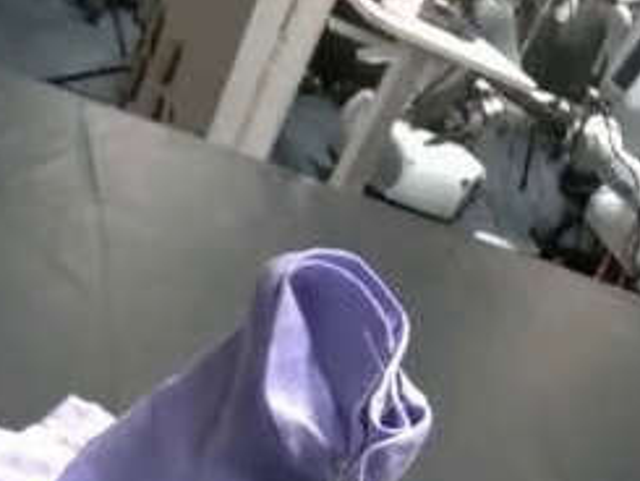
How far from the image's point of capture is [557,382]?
0.58 m

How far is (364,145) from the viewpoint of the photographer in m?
1.68

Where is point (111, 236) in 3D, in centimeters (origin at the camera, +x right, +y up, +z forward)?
(-11.6, 0.1, 47.7)

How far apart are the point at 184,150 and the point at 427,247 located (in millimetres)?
202

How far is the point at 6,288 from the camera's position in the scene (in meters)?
0.40

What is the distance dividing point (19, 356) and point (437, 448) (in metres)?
0.22

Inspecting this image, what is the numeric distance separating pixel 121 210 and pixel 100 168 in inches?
1.82

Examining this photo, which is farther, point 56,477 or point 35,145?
point 35,145

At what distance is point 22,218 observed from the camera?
453 mm

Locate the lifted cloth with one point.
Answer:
(280, 390)

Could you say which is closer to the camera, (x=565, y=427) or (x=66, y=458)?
(x=66, y=458)

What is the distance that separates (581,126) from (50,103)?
4.549 feet

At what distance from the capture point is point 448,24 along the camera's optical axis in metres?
1.59

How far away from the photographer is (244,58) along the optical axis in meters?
1.34

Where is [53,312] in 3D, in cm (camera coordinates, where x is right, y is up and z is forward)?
(-12.5, -3.4, 39.9)

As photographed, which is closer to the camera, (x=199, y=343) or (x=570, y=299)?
(x=199, y=343)

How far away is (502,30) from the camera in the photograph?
116.38 inches

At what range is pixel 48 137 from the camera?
1.774 ft
